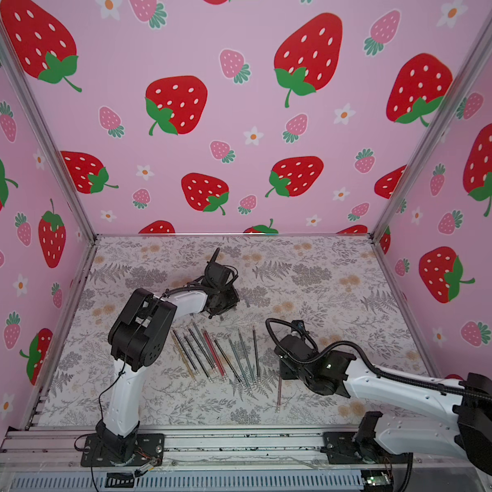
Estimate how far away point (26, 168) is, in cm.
90.3
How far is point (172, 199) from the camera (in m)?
1.144
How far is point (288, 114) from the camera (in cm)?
90.0
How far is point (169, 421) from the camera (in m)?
0.804
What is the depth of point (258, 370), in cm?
88.5
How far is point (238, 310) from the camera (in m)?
1.016
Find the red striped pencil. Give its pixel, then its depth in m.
(221, 367), 0.889 m
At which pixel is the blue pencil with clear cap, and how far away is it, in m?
(210, 357), 0.912 m
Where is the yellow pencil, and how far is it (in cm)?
(176, 340), 94.7 cm
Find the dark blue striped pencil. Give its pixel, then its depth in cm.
(184, 335), 96.2 cm
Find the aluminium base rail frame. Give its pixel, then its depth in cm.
(33, 458), 75.2 cm
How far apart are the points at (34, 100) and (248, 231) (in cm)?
83.9
